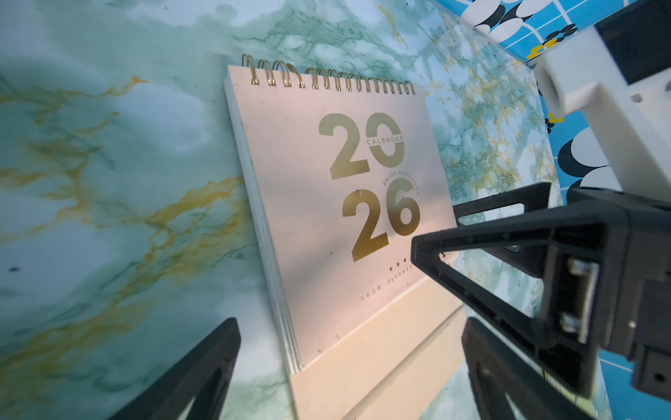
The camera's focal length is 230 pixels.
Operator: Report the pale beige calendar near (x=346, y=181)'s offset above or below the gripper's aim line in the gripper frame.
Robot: 3.2 cm up.
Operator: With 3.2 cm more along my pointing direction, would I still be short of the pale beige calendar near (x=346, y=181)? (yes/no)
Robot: Yes.
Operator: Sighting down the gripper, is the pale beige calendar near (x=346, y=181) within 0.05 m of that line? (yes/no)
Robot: Yes.
